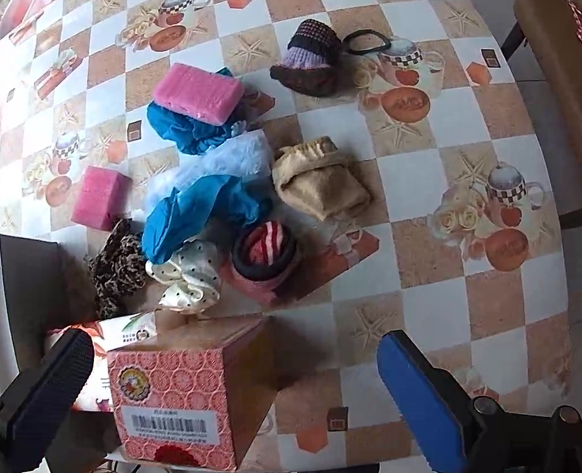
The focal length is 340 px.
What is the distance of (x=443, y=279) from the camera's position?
0.300m

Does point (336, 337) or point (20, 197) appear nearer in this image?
point (336, 337)

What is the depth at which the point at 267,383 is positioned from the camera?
0.858 feet

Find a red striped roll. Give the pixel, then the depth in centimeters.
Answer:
[264,250], 28.2 centimeters

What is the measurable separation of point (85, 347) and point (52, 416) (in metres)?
0.028

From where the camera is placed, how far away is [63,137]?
372mm

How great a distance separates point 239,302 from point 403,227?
0.560 ft

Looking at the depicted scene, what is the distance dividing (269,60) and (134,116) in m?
0.171

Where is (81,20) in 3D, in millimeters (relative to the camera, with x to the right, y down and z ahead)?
(-317, -351, 389)

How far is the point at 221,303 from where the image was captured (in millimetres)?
322

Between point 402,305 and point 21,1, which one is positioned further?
point 21,1

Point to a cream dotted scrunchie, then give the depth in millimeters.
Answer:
(189, 275), 266 millimeters

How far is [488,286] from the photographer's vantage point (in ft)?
0.958

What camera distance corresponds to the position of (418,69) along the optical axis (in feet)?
1.050

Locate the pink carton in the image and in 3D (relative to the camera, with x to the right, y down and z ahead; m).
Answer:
(183, 401), at (-0.057, 0.092, 0.168)

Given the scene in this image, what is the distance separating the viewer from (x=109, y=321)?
27.2 cm

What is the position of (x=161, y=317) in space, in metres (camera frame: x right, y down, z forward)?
(-0.110, 0.071, 0.276)

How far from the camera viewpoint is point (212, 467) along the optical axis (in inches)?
6.40

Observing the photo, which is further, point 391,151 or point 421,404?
point 391,151

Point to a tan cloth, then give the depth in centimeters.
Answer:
(320, 179), 27.9 centimeters

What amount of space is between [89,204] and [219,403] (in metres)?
0.277
